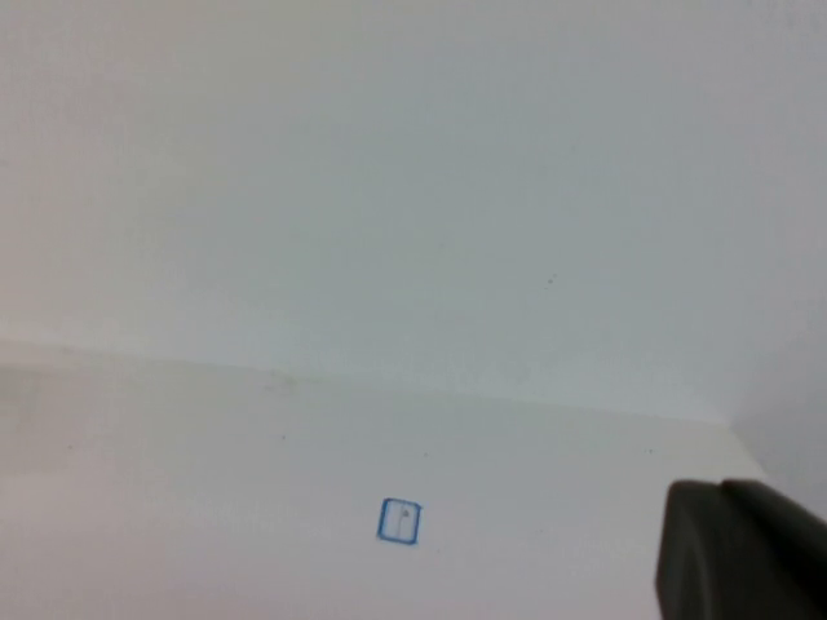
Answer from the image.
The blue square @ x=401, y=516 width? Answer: Somewhere near 2.3 centimeters.
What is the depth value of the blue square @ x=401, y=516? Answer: About 46.3 centimeters from the camera.
